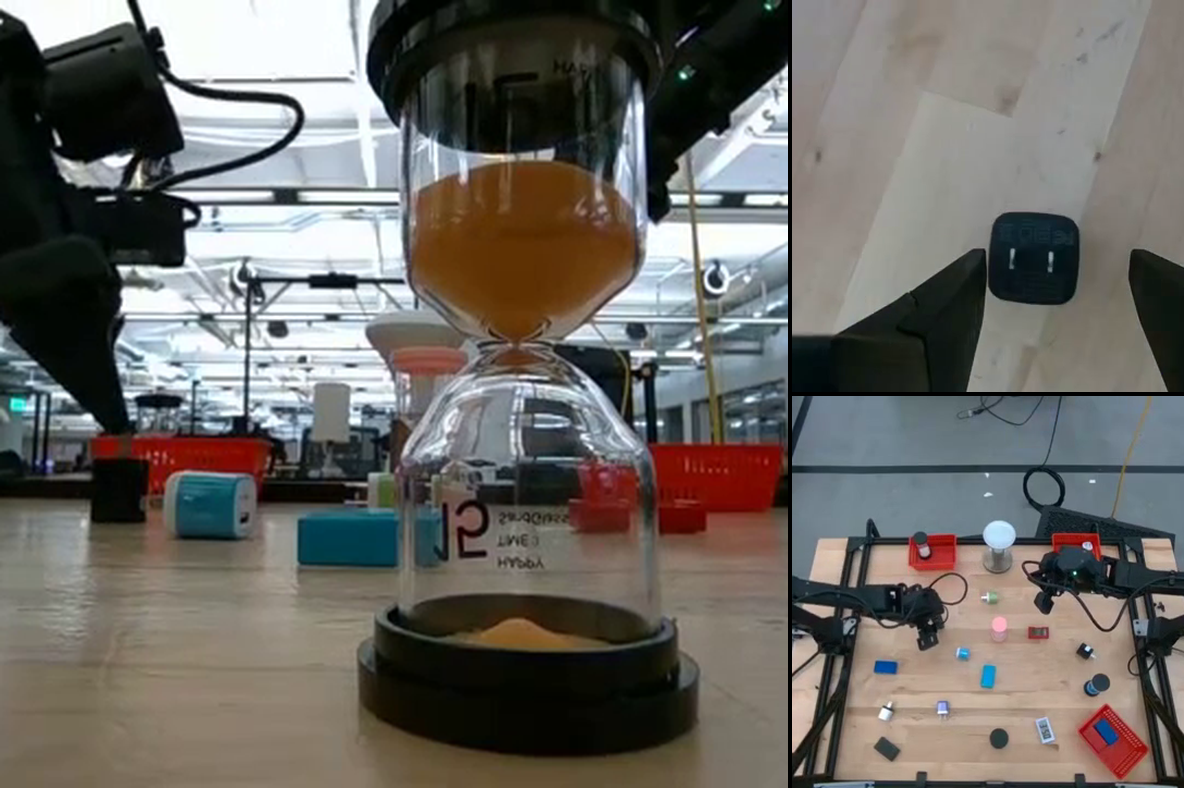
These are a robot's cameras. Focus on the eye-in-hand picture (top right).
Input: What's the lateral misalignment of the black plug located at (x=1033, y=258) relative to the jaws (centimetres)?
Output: For the black plug located at (x=1033, y=258): 0.7 cm left.
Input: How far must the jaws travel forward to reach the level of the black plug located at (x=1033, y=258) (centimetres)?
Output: About 0.9 cm along the axis.
